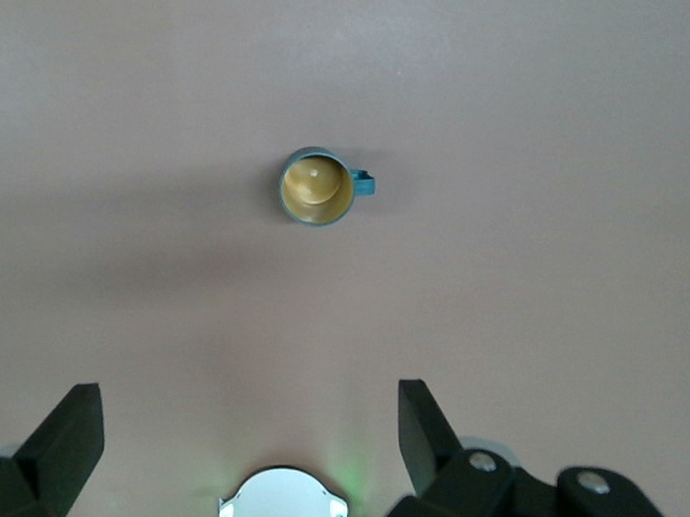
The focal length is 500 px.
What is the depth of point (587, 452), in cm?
71.1
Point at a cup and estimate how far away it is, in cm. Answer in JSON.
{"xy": [320, 189], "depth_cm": 63.7}
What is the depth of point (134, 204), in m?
0.65
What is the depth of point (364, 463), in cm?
72.9
